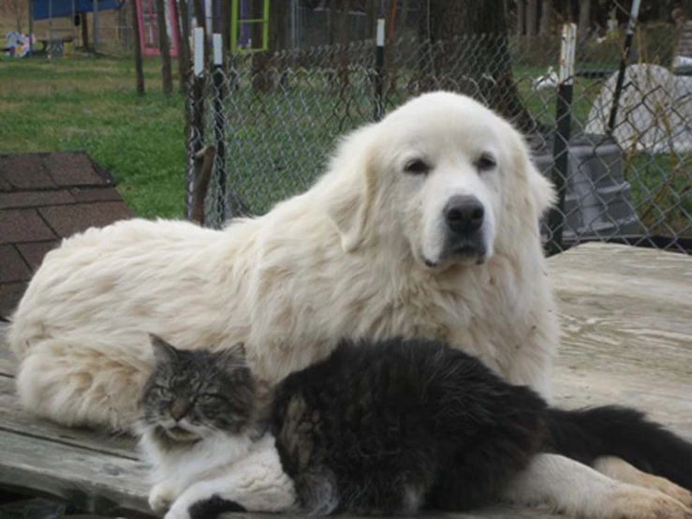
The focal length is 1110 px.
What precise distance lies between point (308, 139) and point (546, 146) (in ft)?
6.96

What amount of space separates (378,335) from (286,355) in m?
0.28

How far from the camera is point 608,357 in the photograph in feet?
13.8

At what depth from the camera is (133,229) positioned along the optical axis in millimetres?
3834

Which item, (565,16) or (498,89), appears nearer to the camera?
(498,89)

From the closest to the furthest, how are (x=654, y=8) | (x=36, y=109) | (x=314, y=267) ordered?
(x=314, y=267)
(x=36, y=109)
(x=654, y=8)

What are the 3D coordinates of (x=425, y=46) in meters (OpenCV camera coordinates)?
(0.69, -1.85, 9.65)

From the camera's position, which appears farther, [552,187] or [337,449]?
[552,187]

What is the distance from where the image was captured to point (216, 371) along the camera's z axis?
9.39 feet

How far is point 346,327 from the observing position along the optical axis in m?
3.16

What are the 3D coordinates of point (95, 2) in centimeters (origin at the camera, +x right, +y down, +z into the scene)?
(-745, -766, 3319)

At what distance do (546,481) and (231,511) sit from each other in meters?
0.76

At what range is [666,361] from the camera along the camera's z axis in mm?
4137

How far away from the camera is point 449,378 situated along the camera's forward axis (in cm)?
271

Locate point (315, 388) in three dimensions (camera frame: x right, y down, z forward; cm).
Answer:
(-8, 32, 277)

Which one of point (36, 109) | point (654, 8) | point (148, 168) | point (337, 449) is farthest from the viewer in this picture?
point (654, 8)

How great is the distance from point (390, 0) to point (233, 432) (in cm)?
1477

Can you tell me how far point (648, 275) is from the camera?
540cm

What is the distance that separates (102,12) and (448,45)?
3079 cm

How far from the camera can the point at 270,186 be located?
8.25 meters

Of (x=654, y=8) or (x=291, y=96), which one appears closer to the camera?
(x=291, y=96)

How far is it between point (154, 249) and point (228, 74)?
15.4ft

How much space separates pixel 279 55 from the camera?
351 inches
